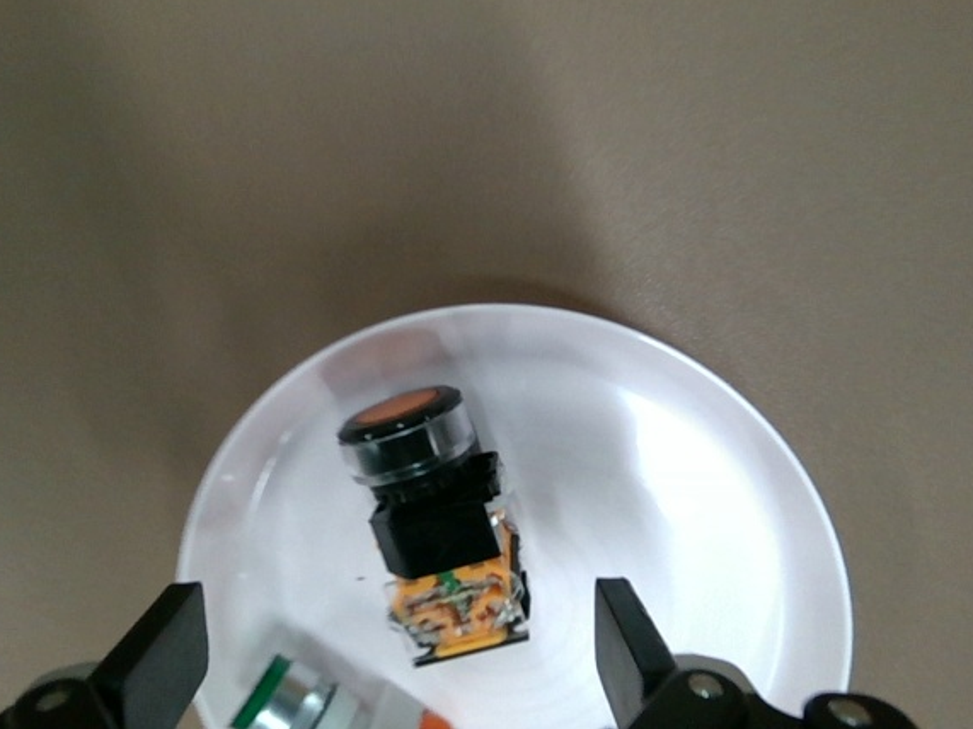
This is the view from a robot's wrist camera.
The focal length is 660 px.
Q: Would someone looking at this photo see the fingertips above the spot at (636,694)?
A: Yes.
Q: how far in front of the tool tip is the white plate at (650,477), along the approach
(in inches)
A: The remaining forward travel before the fingers are even with the white plate at (650,477) is 0.9 inches.
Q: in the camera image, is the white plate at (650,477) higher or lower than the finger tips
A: In the camera image, the white plate at (650,477) appears higher than the finger tips.
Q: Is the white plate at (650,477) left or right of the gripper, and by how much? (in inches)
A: With respect to the gripper tips, the lateral displacement of the white plate at (650,477) is 2.7 inches right.
